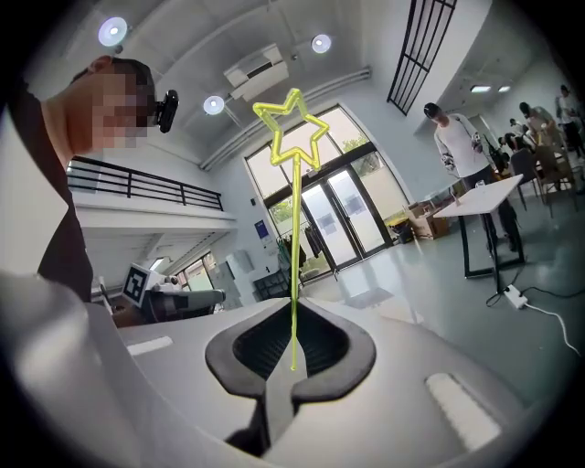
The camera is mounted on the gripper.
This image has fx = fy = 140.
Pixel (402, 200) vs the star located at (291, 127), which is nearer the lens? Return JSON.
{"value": "pixel (402, 200)"}

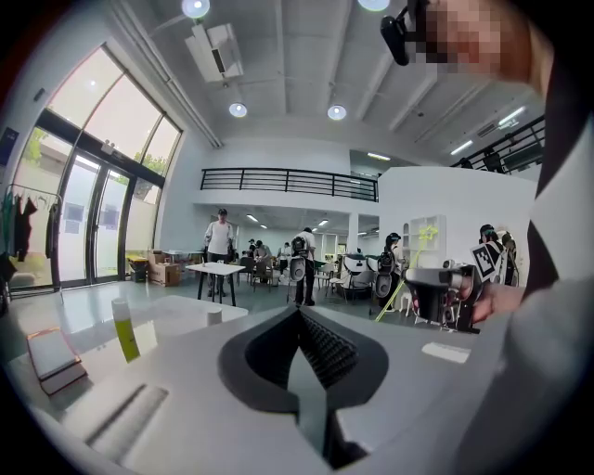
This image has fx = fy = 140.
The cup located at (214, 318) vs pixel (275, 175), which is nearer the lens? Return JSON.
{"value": "cup located at (214, 318)"}

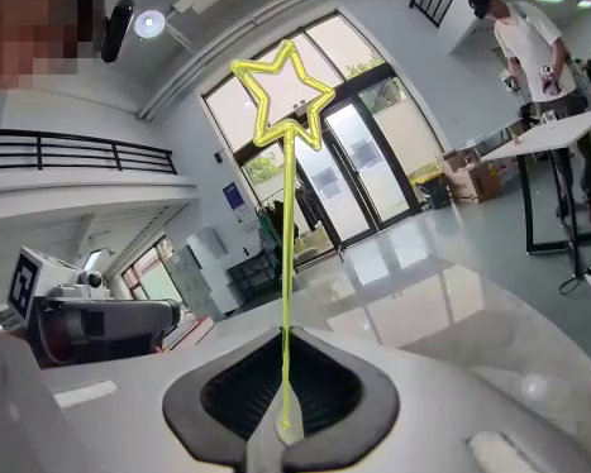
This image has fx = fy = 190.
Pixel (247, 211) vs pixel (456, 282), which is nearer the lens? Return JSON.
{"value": "pixel (456, 282)"}

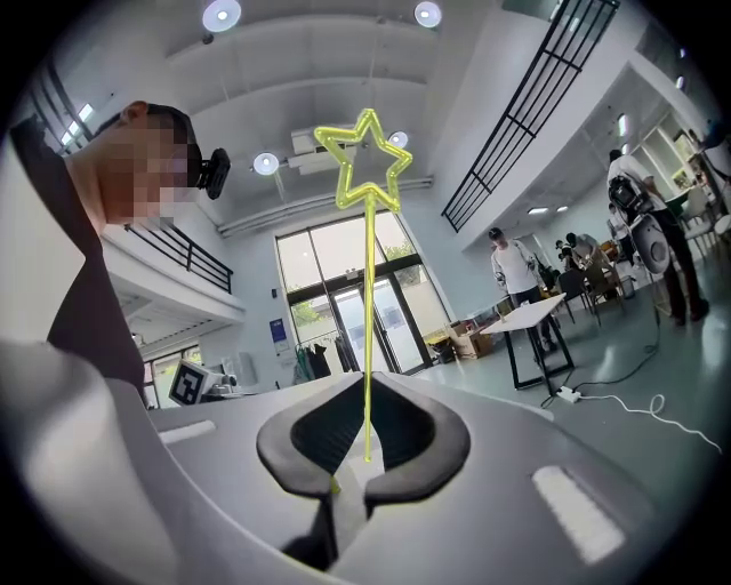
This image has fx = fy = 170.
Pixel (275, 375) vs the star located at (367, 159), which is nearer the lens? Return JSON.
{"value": "pixel (275, 375)"}

